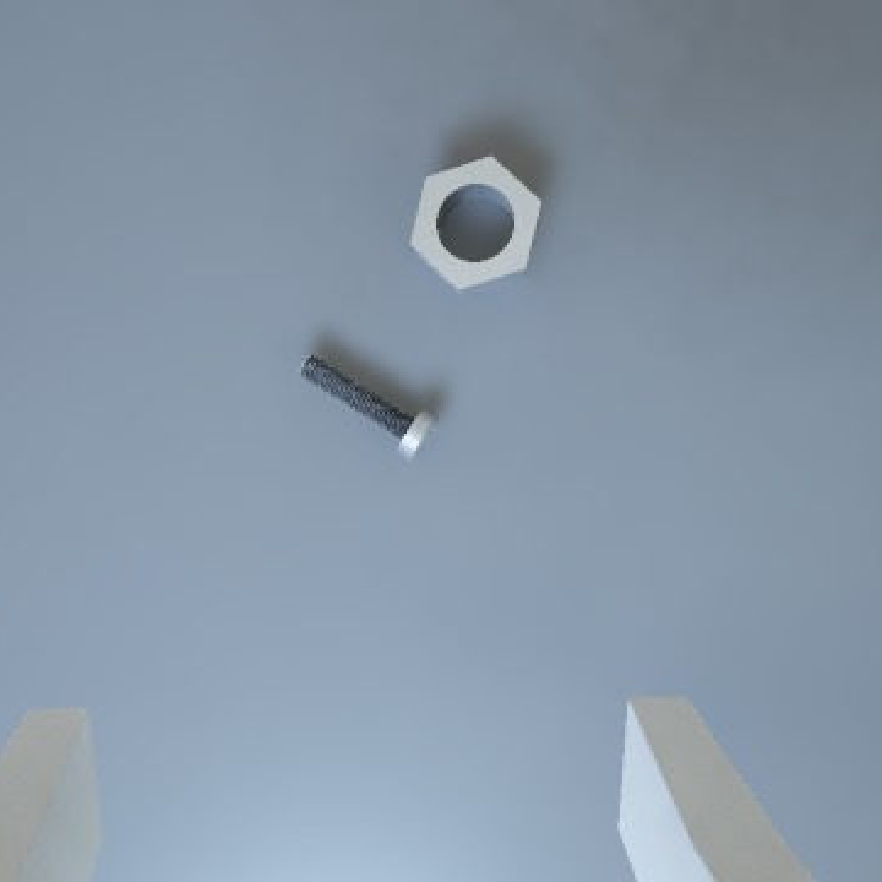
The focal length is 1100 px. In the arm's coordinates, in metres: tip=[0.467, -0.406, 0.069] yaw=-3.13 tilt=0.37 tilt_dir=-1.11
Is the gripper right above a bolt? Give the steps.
Bolt: pixel (373, 405)
Spot straight below the gripper: (445, 621)
Offset right in the image ≈ -0.015 m
Offset up in the image ≈ 0.050 m
Image right, in the arm's axes = (cos(yaw), sin(yaw)) = (cos(-3.13), sin(-3.13)) = (-1.000, -0.012)
Image up, in the arm's axes = (-sin(yaw), cos(yaw)) = (0.012, -1.000)
Move = offset right × image right + offset up × image up = -0.015 × (-1.000, -0.012) + 0.050 × (0.012, -1.000) = (0.016, -0.050) m
New position = tip + move = (0.467, -0.406) + (0.016, -0.050) = (0.483, -0.456) m
Length of the move = √(0.016² + (-0.050)²) = 0.052 m
Lined up (within 0.02 m)? 0.052 ≥ 0.02, so no
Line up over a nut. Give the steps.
Nut: pixel (459, 192)
Spot straight below the gripper: (445, 621)
Offset right in the image ≈ 0.005 m
Offset up in the image ≈ 0.096 m
Image right, in the arm's axes = (cos(yaw), sin(yaw)) = (cos(-3.13), sin(-3.13)) = (-1.000, -0.012)
Image up, in the arm's axes = (-sin(yaw), cos(yaw)) = (0.012, -1.000)
Move = offset right × image right + offset up × image up = 0.005 × (-1.000, -0.012) + 0.096 × (0.012, -1.000) = (-0.004, -0.096) m
New position = tip + move = (0.467, -0.406) + (-0.004, -0.096) = (0.463, -0.502) m
Length of the move = √((-0.004)² + (-0.096)²) = 0.096 m
Lined up before moving (within 0.02 m)? 0.096 ≥ 0.02, so no
